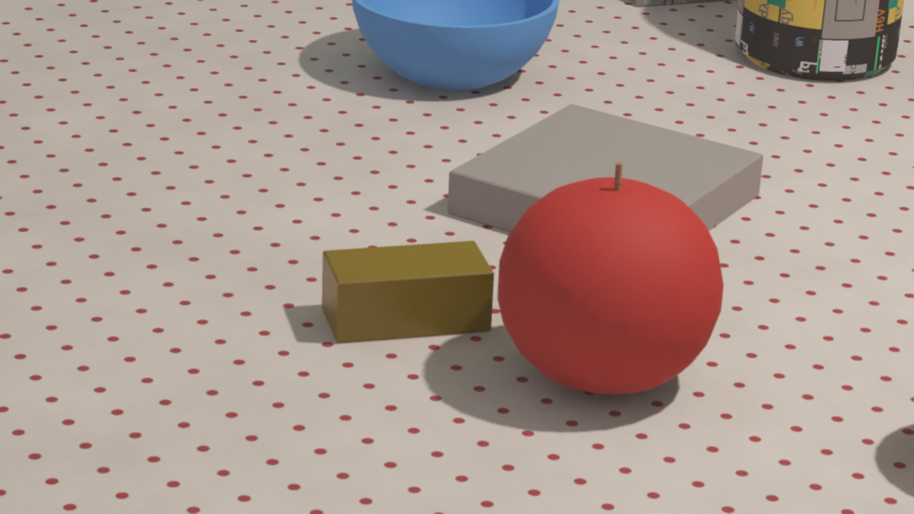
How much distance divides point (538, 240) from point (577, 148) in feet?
0.657

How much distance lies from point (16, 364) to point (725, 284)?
0.948 feet

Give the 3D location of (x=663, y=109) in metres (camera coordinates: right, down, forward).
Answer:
(0.101, -0.072, 1.091)

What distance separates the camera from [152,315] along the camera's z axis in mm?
865

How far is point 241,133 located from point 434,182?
4.08 inches

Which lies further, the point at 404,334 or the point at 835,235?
the point at 835,235

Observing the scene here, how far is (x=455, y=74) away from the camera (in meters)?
1.079

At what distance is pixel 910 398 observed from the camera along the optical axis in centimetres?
82.8

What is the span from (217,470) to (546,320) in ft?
0.417

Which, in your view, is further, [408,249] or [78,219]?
[78,219]

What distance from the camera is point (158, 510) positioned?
28.96 inches

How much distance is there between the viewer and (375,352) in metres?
0.844

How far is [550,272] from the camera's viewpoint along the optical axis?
0.783 metres

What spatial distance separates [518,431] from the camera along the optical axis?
793mm

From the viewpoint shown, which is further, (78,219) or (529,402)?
(78,219)

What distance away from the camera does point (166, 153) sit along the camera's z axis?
1.014 meters

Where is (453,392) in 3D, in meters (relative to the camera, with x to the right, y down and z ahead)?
(-0.001, 0.050, 0.818)
